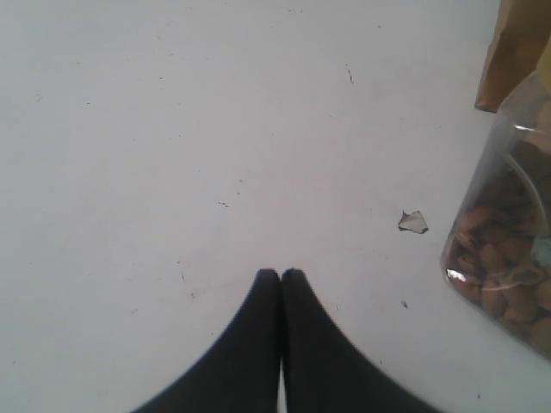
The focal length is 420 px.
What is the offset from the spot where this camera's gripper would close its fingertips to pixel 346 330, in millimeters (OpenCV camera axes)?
(40, 51, 127)

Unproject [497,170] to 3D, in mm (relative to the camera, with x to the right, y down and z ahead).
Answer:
(105, -8, 203)

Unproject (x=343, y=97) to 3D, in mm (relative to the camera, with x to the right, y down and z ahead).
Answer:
(69, -90, 426)

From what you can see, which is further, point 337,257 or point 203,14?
point 203,14

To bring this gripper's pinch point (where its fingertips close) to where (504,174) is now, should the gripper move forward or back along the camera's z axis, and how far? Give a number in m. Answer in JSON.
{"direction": "forward", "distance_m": 0.080}

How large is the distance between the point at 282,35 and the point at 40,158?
12.39 inches

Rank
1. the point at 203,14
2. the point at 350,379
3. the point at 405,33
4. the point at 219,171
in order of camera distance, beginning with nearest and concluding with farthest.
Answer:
the point at 350,379 → the point at 219,171 → the point at 405,33 → the point at 203,14

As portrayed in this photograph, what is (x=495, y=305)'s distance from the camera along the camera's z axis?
0.790 ft

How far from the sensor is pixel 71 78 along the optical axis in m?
0.473

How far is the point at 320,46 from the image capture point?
50.8cm

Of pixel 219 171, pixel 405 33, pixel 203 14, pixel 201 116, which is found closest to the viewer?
pixel 219 171

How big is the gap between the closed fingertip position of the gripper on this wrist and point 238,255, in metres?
0.171

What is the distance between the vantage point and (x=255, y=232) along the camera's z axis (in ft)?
0.991

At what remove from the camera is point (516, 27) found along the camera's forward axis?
350 mm

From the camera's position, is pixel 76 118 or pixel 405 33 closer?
pixel 76 118

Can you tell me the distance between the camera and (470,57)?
47.3 centimetres

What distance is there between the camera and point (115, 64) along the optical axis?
0.495 meters

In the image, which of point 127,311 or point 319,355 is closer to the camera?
point 319,355

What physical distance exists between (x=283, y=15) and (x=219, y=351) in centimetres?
56.4

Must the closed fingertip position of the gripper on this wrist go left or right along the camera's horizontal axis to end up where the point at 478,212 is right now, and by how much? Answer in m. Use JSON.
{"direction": "right", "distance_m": 0.104}

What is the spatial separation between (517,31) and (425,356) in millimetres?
276

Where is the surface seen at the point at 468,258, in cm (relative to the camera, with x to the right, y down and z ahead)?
(11.0, 4.0, 24.2)

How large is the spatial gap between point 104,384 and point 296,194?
17.8cm

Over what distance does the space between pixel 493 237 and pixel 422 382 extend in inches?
3.32

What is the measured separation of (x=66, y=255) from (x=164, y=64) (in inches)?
10.73

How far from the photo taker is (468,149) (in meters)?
0.361

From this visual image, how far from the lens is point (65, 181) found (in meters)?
0.350
